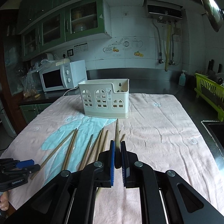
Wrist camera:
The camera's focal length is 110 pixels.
**Question:** Which of the two, the soap bottle near (182, 78) or the point at (109, 61), is further from the camera?
**Answer:** point at (109, 61)

**Question:** I want to know how far the point at (197, 95) is from the camera. Answer in m. Leave out the unit.
**Answer:** 0.600

**Question:** In this image, is the point at (191, 149) over 0.5 meters away from the camera? Answer yes or no.
**Answer:** no

**Question:** How much more distant from the viewpoint is the point at (111, 195) than the point at (159, 176), in m? Leave out the unit.
**Answer:** 0.106

**Question:** Which of these two is further from the camera: the point at (181, 170), the point at (52, 119)?
**Answer:** point at (52, 119)

**Question:** Now find how far the soap bottle near (182, 78) is from the point at (109, 61). Answer in m. Leave out the unit.
**Answer:** 0.792

**Question:** distance the point at (111, 195) and the point at (191, 149)
Answer in m. Leave out the unit.
**Answer:** 0.257

